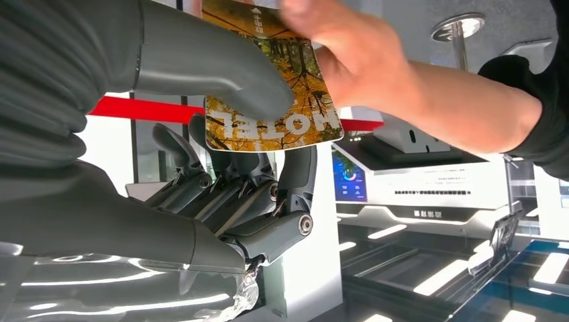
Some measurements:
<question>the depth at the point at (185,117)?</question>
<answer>Approximately 25.0 in.</answer>
